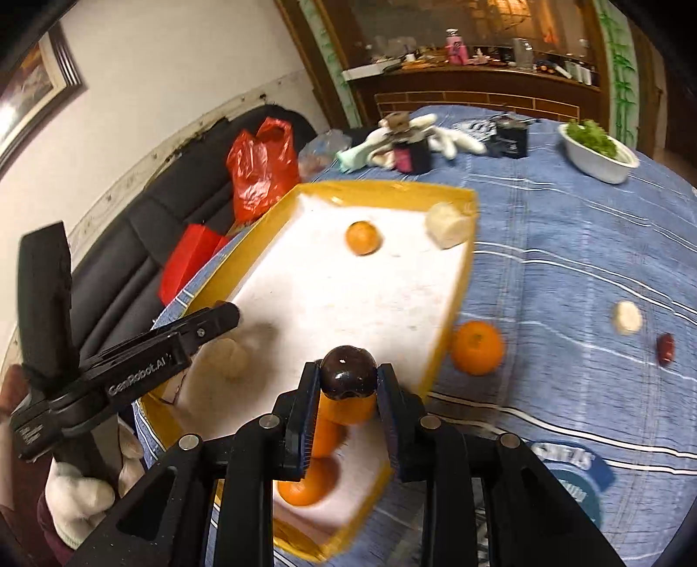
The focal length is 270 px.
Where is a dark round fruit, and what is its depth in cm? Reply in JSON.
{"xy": [347, 369], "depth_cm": 11.5}
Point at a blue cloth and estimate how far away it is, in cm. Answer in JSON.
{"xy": [567, 244], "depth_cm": 19.4}
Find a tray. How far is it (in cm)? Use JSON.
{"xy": [306, 298], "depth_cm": 25.7}
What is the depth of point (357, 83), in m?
1.040
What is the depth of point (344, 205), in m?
0.322
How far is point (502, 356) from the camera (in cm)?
15.3
